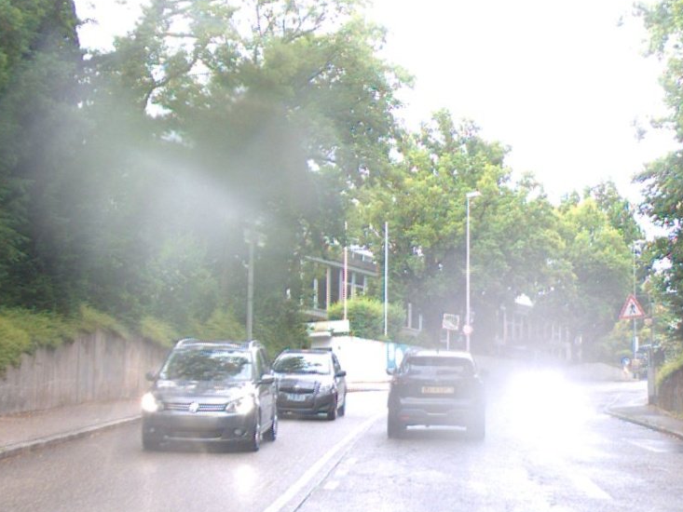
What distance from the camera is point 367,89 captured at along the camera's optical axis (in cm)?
5400

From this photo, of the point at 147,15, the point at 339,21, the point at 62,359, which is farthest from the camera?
the point at 339,21

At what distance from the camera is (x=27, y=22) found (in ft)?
101

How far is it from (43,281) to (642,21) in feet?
57.3

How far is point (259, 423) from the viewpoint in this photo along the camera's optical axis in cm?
2341

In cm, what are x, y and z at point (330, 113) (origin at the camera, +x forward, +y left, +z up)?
(5395, 38, 482)

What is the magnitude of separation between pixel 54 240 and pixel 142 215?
760cm

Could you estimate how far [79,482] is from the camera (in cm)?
1711

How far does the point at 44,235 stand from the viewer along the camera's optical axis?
34.1m

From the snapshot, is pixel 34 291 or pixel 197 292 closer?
pixel 34 291

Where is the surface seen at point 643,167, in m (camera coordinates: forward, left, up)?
(39.67, -8.01, 2.27)

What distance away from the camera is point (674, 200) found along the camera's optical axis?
38.0 m

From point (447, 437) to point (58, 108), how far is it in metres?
10.5

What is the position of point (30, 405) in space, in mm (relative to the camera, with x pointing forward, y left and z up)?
(30577, 6197, -2866)

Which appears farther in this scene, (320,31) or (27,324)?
(320,31)

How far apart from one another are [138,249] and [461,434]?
15575 millimetres

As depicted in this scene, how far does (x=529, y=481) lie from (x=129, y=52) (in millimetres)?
20704

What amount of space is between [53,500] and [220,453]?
6.32 meters

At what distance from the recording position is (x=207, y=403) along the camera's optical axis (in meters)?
23.3

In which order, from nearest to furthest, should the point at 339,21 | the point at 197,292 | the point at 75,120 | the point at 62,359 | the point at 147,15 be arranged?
1. the point at 75,120
2. the point at 62,359
3. the point at 147,15
4. the point at 197,292
5. the point at 339,21

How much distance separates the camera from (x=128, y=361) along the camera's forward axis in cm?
4005

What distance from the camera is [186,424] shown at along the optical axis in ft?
76.5
